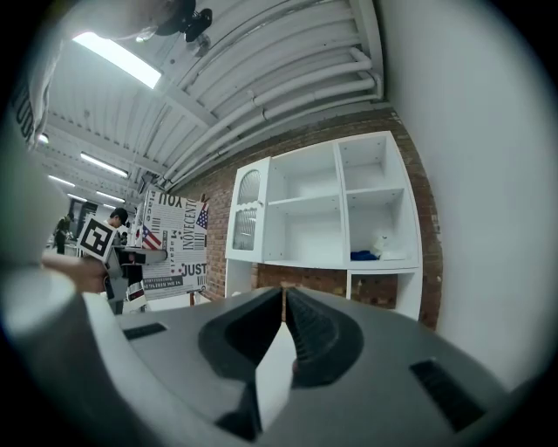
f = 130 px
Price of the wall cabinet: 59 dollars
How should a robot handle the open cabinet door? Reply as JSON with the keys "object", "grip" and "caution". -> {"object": "white cabinet door with a patterned pane", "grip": "hold the knob or the free edge lightly", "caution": "swing it slowly along its hinge and don't press on the pane"}
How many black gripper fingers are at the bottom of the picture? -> Two fingers
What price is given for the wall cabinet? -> The wall cabinet's price is given as 59 dollars.
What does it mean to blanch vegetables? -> Boil briefly, then chill in ice water
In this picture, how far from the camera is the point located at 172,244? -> 27.6 centimetres
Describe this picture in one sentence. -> A fisheye view from a gripper shows a white cabinet with open shelves against a brick wall, with people and a panel printed with words and flags off to the left in a bright workshop-like room.
